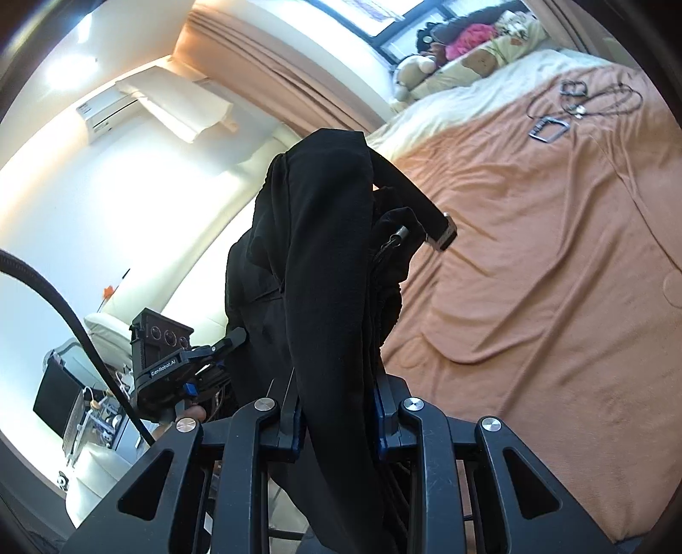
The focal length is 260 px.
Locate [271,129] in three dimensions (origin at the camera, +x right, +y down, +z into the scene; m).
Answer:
(-0.472, -1.132, 1.661)

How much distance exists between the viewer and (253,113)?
1612mm

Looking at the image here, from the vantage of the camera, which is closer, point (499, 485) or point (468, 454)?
point (499, 485)

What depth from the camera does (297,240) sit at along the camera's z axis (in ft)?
0.314

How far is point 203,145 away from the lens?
1.419 metres

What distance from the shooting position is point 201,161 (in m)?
1.401

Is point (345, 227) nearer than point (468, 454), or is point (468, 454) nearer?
point (468, 454)

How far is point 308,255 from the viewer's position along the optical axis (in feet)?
0.303

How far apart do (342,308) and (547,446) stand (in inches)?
9.09

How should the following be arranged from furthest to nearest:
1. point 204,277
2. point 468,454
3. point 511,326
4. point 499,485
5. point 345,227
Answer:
point 204,277 > point 511,326 > point 345,227 > point 468,454 > point 499,485

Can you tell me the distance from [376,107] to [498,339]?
5.316ft

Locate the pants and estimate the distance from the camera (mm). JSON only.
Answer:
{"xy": [324, 256], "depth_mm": 91}

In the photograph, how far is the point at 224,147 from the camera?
148.6 cm

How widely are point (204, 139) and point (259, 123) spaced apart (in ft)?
1.388

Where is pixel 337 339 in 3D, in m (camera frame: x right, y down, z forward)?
(0.000, 0.016, 0.084)

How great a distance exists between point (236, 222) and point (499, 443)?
1498 mm

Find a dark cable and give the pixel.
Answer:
(64,307)

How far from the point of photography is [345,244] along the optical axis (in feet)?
0.299

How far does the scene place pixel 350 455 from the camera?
80 mm
